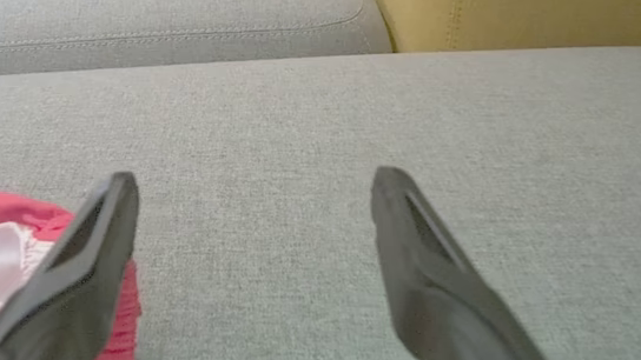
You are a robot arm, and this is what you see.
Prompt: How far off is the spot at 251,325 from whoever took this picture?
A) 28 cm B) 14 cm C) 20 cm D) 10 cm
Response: C

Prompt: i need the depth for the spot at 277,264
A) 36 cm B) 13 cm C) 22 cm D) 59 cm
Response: C

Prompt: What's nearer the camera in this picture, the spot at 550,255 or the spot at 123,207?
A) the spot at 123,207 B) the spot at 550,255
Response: A

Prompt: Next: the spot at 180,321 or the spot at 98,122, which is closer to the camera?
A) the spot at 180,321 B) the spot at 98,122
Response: A

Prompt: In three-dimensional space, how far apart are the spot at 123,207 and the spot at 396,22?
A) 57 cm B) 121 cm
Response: A

